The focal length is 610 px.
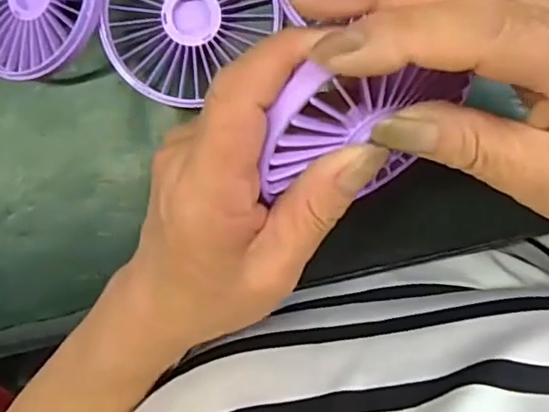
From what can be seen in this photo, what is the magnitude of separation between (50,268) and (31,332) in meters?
0.040

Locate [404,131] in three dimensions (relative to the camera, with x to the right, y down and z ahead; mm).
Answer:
(42, -24, 195)

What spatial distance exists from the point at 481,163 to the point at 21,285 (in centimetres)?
26.1

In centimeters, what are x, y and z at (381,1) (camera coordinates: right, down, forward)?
(3.0, -5.8, 17.1)

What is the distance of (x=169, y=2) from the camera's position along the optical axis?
0.983ft

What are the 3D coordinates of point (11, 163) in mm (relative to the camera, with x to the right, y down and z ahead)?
(-145, -24, 334)

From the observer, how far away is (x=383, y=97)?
0.686 feet

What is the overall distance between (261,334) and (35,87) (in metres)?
0.182

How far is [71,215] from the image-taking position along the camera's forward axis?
0.340 metres

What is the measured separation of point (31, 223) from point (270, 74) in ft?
0.698

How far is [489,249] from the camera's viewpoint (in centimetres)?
33.1

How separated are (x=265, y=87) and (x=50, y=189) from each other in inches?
7.93

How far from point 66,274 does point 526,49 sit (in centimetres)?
27.5

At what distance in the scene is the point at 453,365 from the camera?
0.229 metres

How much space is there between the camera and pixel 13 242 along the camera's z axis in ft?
1.104

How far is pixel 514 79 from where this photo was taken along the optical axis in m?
0.161

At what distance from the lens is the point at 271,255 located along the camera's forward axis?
206mm

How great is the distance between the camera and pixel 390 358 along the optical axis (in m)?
0.241
